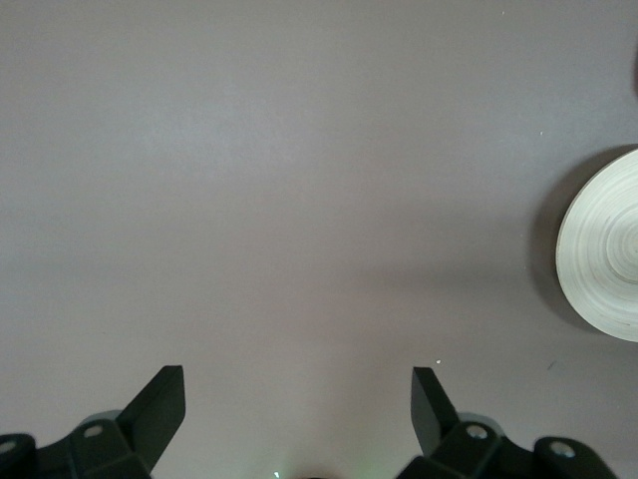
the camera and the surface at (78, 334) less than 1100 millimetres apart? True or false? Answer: True
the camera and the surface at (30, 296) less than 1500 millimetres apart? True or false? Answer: True
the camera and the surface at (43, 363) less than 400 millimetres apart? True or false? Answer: False
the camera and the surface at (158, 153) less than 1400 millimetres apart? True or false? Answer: True
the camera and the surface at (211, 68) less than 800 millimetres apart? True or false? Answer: True
